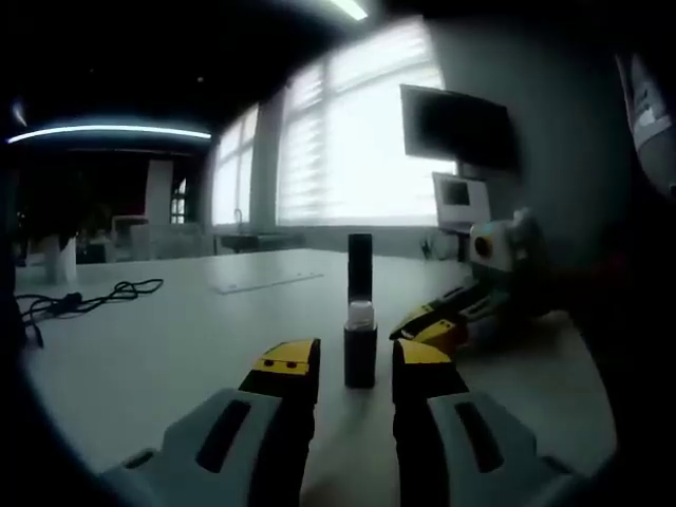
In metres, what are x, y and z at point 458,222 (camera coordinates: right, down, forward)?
(0.513, -0.107, 0.923)

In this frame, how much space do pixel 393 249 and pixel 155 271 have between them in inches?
53.04

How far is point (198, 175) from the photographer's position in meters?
4.23

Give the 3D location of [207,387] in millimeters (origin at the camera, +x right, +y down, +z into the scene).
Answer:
(-133, 136, 152)

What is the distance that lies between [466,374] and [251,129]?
3.42 metres

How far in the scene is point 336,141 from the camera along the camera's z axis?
1.75 m

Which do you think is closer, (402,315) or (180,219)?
(402,315)

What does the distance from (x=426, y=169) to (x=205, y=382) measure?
4.759 feet

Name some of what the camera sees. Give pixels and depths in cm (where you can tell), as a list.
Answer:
- small cosmetic bottle (360, 343): 15.8 cm
- tall dark bottle (359, 266): 27.5 cm
- pale bench (158, 349)
- dark cable (75, 302)

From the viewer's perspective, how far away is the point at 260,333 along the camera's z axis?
0.922ft

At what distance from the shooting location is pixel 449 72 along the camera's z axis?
3.439 feet

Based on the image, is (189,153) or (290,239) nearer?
(290,239)

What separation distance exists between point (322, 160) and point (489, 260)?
185.5cm

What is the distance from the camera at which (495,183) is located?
38.45 inches

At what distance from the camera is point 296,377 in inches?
3.08

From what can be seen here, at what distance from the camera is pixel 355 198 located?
5.454 feet

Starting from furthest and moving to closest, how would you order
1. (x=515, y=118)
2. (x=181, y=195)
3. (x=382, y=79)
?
(x=181, y=195) → (x=382, y=79) → (x=515, y=118)

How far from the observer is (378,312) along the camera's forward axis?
14.00 inches
